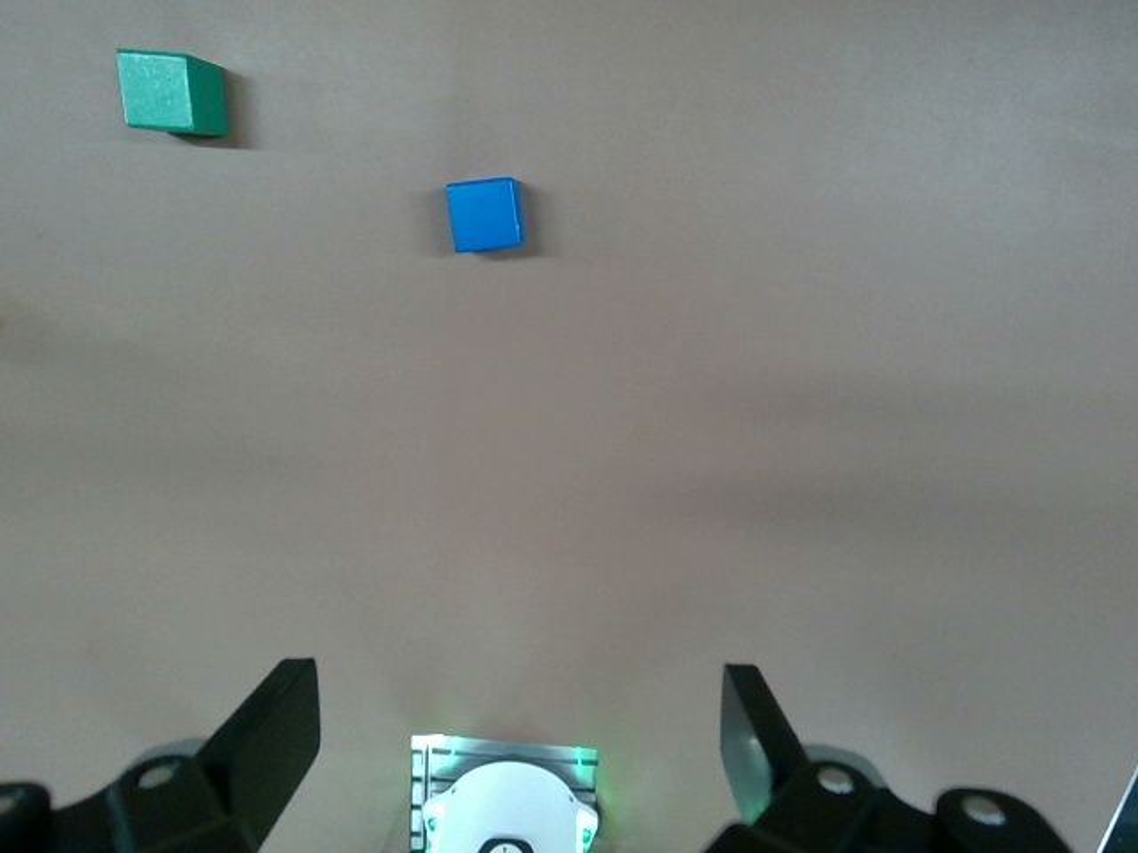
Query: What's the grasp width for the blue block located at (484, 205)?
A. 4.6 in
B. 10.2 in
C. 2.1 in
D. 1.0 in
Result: C
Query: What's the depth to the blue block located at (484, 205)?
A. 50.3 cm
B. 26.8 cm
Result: A
